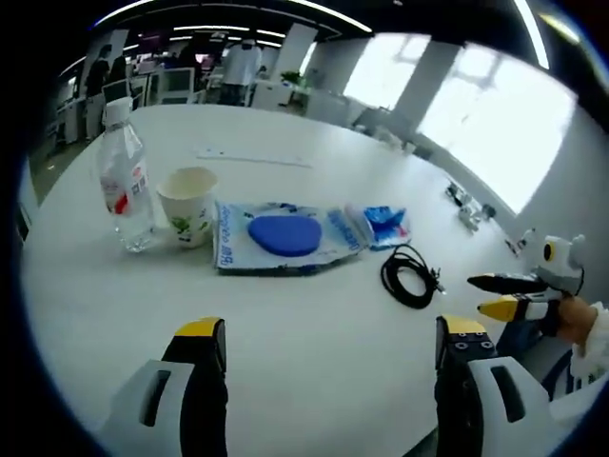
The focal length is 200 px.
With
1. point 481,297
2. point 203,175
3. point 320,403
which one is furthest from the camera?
point 481,297

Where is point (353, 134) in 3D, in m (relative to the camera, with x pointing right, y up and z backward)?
(0.162, 0.539, -1.000)

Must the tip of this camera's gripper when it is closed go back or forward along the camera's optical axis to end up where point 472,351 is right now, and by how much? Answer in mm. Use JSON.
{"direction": "back", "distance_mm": 65}

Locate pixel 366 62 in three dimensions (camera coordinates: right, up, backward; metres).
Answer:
(0.912, 3.636, -3.065)

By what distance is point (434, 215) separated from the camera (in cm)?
59.0

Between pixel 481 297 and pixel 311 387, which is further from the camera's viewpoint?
pixel 481 297

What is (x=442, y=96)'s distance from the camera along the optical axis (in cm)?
189.2

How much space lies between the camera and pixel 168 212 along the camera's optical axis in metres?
0.168

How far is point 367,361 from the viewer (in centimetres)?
19.3

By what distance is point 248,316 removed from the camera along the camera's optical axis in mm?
189

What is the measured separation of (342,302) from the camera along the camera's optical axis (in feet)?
0.799

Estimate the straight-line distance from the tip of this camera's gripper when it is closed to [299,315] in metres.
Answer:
0.099

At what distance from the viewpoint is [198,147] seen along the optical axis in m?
0.388

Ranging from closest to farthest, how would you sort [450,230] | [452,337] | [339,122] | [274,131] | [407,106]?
1. [452,337]
2. [450,230]
3. [274,131]
4. [339,122]
5. [407,106]

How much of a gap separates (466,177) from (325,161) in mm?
2058

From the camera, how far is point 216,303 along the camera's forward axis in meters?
0.183

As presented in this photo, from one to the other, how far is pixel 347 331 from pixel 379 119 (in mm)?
2464

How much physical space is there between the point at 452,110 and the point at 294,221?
2734 mm

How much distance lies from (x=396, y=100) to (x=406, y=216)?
10.549 feet

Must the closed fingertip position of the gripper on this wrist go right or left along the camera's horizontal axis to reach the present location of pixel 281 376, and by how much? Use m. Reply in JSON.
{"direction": "left", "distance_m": 0.038}

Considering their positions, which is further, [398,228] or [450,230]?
[450,230]

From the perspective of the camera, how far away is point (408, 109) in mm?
2432

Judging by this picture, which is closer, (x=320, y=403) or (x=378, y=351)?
(x=320, y=403)

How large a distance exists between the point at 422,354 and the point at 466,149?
2.458m

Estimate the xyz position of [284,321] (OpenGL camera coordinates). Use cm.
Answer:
(-4.3, -9.4, -19.9)

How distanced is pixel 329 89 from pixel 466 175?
4175mm

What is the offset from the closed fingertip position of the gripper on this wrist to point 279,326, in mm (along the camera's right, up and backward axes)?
(-44, -47, -70)
